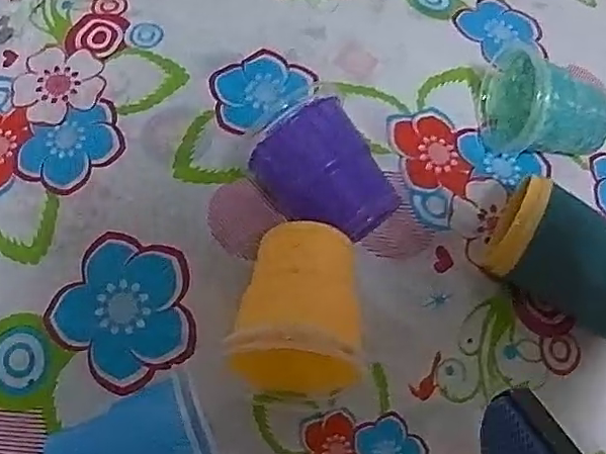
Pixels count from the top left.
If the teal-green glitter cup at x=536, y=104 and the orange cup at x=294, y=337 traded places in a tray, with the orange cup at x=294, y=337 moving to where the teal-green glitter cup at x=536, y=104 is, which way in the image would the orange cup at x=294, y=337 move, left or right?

right

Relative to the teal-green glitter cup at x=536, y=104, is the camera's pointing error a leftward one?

yes

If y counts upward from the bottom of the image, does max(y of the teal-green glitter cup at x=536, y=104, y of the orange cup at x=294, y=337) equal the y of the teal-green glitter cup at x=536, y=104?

yes

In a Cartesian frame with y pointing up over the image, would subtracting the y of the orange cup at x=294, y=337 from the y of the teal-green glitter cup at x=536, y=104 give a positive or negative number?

positive

